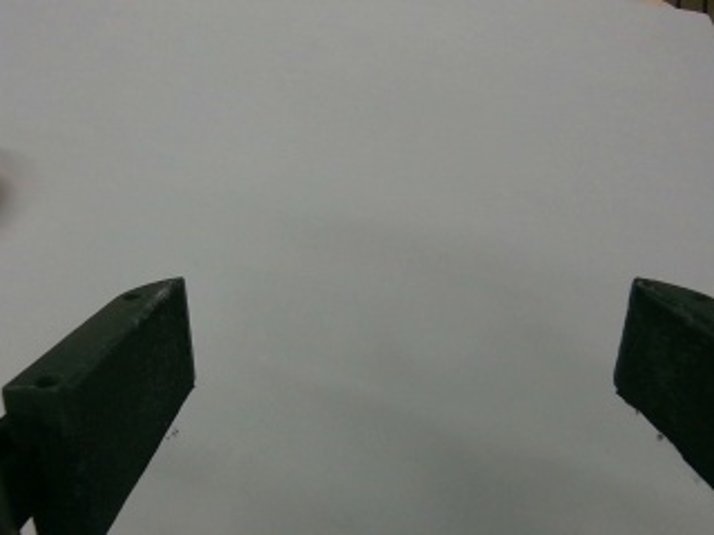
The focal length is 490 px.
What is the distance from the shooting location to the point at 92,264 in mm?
163

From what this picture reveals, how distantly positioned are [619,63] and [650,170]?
0.306 ft

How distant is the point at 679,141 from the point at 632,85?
4.7 cm

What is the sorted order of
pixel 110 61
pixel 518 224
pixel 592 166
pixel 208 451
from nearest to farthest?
pixel 208 451, pixel 518 224, pixel 592 166, pixel 110 61

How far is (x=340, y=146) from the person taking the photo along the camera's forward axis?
21.0cm

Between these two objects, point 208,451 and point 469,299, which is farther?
point 469,299

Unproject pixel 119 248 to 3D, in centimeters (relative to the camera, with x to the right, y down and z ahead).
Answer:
(-8.2, -0.7, 16.8)

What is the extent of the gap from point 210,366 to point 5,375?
0.188ft

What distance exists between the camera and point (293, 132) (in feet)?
0.702

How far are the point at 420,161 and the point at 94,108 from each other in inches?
5.83

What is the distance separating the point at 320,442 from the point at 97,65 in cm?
21.9

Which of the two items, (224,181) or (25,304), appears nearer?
(25,304)

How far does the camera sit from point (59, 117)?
21.3cm

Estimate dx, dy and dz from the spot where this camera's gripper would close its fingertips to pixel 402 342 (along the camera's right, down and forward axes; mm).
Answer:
(5, 17, 39)

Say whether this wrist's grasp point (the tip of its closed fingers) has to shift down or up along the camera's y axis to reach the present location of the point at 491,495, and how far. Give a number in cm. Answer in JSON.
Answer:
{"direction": "down", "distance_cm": 5.2}

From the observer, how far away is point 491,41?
27.6 cm

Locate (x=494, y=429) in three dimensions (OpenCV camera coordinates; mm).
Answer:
(38, 45, 135)

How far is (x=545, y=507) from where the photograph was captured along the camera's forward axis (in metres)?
0.123

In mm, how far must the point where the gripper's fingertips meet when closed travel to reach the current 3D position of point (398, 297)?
49

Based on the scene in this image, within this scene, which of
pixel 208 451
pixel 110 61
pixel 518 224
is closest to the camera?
pixel 208 451

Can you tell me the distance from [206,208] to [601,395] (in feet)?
0.485

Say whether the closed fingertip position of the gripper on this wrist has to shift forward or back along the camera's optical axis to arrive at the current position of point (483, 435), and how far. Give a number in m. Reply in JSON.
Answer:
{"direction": "forward", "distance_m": 0.022}

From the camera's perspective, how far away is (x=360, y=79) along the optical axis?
0.243 metres

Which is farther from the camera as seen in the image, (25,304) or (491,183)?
(491,183)

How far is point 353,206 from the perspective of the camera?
0.613 feet

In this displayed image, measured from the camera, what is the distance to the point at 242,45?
0.259 meters

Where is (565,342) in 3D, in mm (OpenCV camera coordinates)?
(67, 24, 154)
